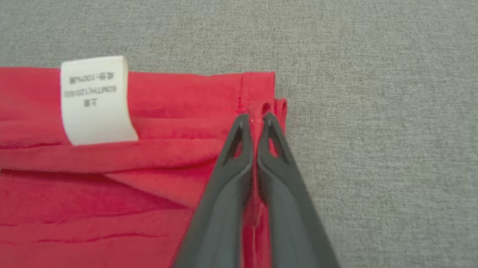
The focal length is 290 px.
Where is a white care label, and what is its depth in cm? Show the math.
Location: (95, 101)
Opposite edges: (60, 105), (126, 97)
Size in the image = √((126 − 60)² + (105 − 97)²) = 66 px
Actual size ≈ 2.4 cm
Depth = focal length × actual size / size in the image = 290 × 2.4 / 66 = 10.5 cm
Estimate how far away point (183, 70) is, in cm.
17.0
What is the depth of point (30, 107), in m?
0.150
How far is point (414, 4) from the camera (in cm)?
19.2
